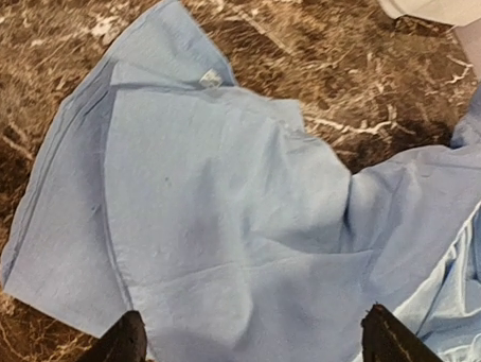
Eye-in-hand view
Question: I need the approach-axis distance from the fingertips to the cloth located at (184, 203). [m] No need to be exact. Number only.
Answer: 0.13

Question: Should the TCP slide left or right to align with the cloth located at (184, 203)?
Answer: left

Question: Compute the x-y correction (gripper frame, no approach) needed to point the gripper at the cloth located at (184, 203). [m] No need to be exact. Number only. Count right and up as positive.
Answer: [-0.04, -0.05]

